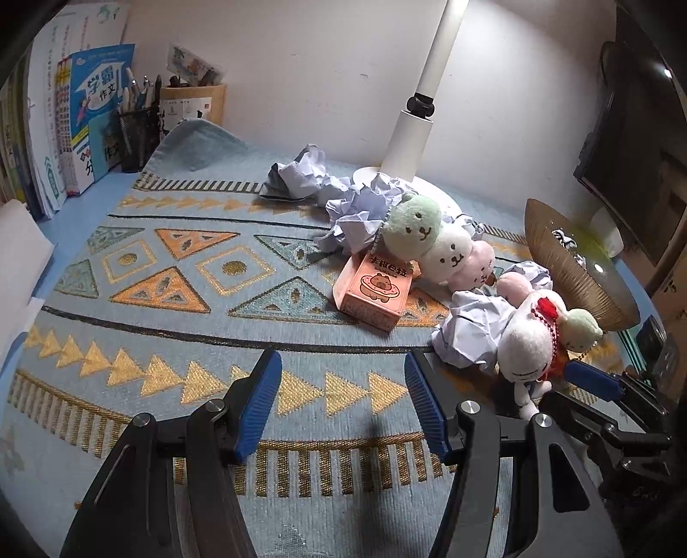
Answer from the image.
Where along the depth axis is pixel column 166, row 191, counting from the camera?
Around 24.7 centimeters.
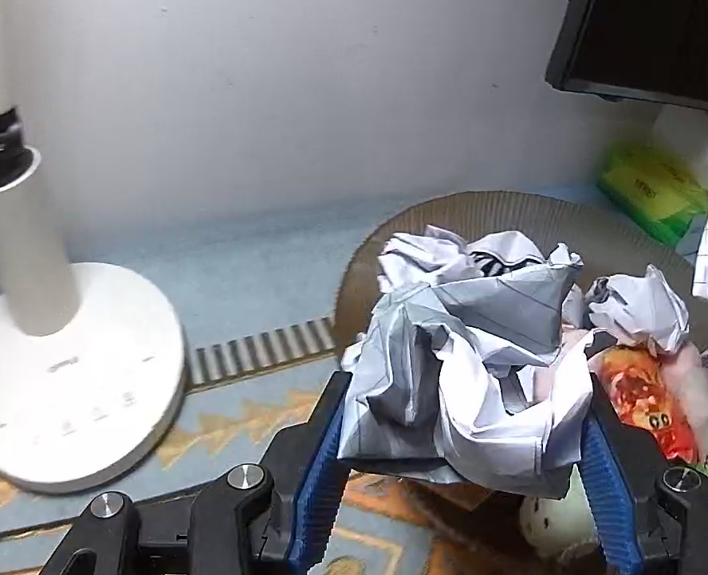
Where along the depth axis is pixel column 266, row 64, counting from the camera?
Around 29.5 centimeters.
